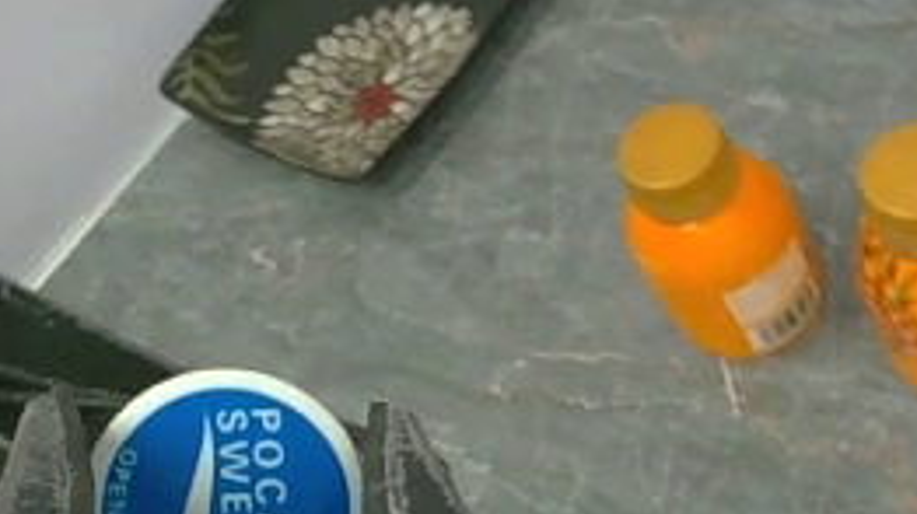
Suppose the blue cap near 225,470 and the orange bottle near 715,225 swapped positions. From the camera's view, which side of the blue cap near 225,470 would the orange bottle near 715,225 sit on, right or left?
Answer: Left
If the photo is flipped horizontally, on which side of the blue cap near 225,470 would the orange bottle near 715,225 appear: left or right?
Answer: Left
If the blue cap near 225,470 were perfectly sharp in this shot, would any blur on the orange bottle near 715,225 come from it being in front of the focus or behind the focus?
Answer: Behind the focus
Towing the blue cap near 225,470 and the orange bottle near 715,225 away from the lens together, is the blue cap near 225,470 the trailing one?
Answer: Yes
